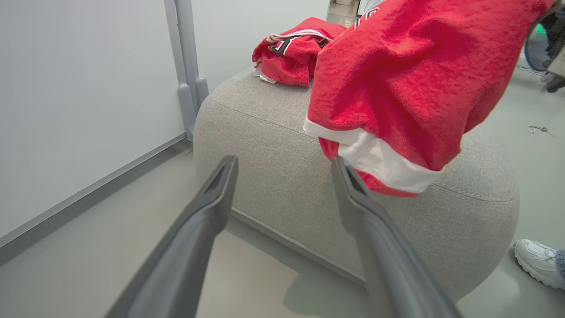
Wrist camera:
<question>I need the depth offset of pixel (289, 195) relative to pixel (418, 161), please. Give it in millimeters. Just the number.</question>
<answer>200</answer>
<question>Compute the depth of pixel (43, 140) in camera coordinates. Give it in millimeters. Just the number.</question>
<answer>427</answer>
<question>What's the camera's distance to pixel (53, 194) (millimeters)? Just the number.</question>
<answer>481</answer>
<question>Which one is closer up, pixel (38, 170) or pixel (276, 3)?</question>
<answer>pixel (38, 170)</answer>
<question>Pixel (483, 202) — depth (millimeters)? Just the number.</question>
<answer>292</answer>
